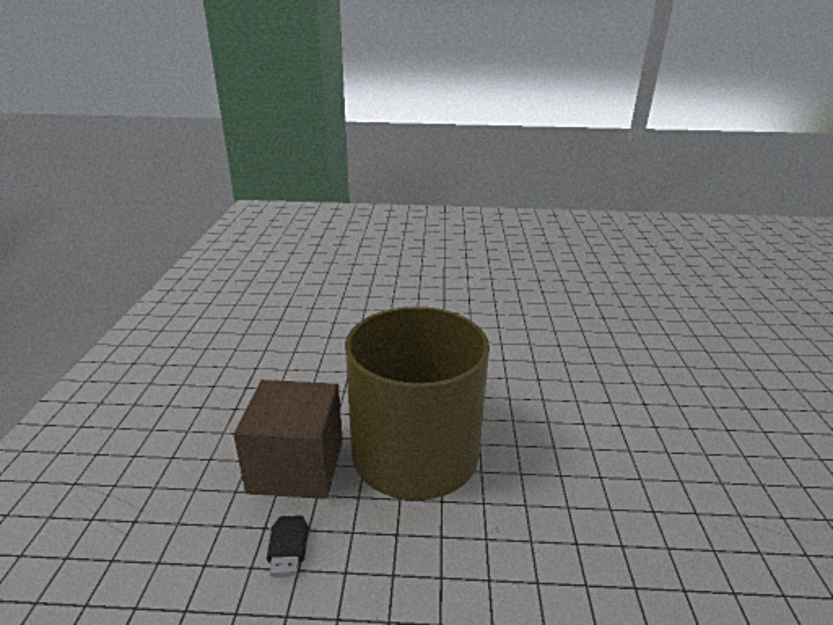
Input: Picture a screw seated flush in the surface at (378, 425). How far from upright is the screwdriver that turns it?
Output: ~90 degrees
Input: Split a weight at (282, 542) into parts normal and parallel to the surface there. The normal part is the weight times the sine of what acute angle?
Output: ~90 degrees
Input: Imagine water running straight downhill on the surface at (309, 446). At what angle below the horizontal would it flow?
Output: ~89 degrees
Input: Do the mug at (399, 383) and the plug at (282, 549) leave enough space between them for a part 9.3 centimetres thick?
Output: nope
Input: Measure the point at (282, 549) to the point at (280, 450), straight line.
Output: ~5.3 centimetres
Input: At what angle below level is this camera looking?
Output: ~30 degrees
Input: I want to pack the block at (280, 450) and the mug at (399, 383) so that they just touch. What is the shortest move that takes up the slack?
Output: ~0.7 centimetres
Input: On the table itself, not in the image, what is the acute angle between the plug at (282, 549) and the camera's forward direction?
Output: ~5 degrees
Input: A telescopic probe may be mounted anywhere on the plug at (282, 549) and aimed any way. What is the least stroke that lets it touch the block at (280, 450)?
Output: ~1.7 centimetres
